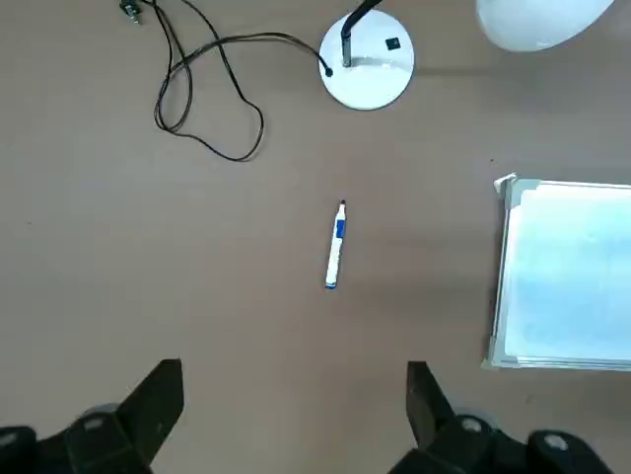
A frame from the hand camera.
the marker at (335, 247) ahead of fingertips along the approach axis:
43.8 centimetres.
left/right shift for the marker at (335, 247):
Right: 2.9 centimetres.
